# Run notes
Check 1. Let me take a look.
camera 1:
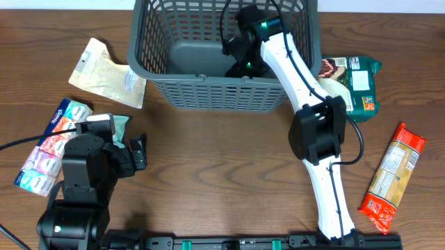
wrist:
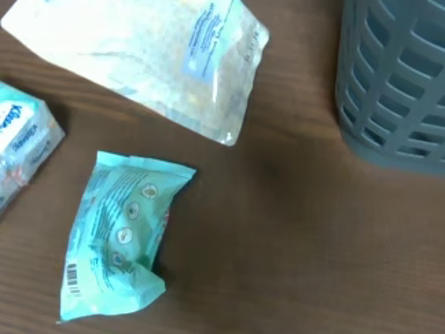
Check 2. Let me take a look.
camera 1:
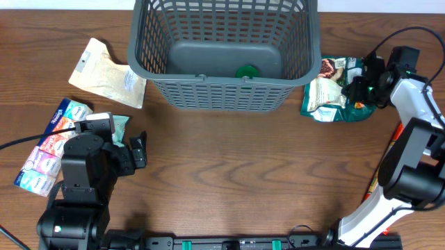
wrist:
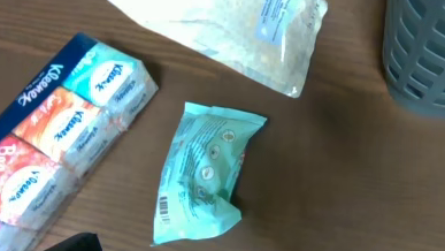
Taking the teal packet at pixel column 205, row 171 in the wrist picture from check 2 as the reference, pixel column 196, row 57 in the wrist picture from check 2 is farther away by 84 millimetres.
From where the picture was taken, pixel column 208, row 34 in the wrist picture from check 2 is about 402 millimetres away.
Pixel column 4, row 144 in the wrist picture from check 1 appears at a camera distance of 308 millimetres.
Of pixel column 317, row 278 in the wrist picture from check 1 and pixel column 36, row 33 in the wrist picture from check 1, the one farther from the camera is pixel column 36, row 33 in the wrist picture from check 1.
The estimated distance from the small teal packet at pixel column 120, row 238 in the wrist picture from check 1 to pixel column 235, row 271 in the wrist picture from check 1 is 87 millimetres.
